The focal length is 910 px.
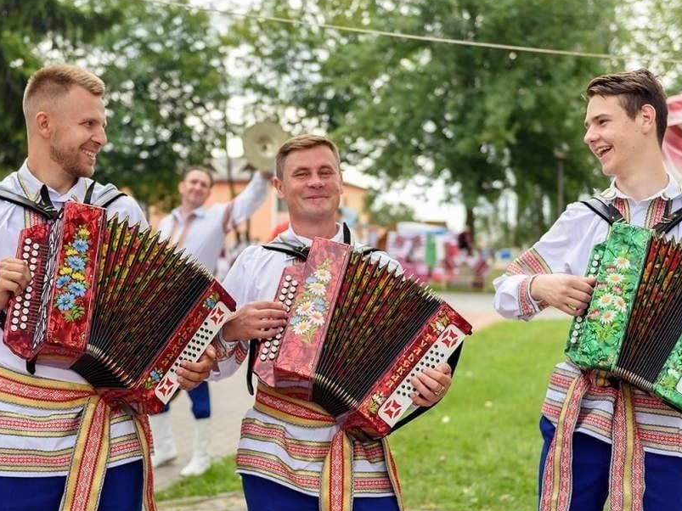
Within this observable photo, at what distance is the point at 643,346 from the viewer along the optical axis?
2817mm

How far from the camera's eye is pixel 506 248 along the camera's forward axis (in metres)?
60.7

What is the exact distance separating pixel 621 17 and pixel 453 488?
89.5ft

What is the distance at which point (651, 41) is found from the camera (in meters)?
19.5

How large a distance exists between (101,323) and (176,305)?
0.23 meters

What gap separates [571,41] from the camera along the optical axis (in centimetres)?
2758

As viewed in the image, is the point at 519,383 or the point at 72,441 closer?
the point at 72,441

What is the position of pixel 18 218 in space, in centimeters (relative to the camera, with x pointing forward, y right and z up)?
(283, -101, 12)

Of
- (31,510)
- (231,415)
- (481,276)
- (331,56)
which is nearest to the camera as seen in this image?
(31,510)

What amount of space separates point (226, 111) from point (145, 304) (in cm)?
3476

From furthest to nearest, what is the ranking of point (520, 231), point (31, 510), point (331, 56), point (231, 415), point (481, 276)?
point (520, 231) → point (331, 56) → point (481, 276) → point (231, 415) → point (31, 510)

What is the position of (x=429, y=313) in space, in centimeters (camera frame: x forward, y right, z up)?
(290, 28, -19)

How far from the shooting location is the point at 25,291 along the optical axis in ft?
8.61

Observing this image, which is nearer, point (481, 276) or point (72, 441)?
point (72, 441)

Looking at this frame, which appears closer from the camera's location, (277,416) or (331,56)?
(277,416)

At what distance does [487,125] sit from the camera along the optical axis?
26.4m

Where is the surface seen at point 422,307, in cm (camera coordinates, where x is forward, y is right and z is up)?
(290, 26, -17)

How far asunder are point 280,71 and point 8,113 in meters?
24.8

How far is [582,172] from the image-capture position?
29735mm

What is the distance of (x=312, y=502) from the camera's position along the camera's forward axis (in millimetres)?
3008

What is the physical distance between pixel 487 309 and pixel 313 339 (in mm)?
18448

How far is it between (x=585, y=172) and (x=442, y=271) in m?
5.66

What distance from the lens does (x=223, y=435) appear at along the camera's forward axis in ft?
26.3
